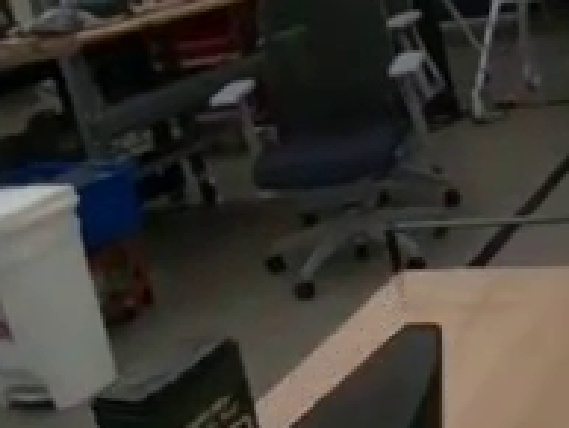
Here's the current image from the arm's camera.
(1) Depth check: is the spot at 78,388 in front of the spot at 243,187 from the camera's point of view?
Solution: Yes
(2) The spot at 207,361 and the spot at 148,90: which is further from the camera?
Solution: That would be the spot at 148,90.
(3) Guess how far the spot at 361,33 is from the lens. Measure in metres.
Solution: Roughly 3.36 metres.
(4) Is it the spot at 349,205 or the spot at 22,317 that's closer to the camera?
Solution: That's the spot at 22,317.
